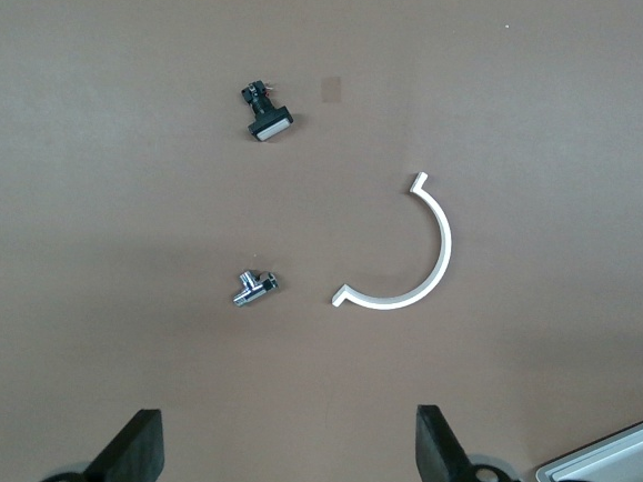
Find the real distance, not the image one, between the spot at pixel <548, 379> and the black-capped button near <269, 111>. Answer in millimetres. 491 millimetres
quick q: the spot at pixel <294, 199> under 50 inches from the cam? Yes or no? Yes
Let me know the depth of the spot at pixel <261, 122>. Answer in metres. 0.498 metres
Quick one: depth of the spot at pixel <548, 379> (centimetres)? 55.6 centimetres
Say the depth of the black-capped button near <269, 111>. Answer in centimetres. 50.7 centimetres
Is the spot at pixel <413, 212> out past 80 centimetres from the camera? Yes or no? No
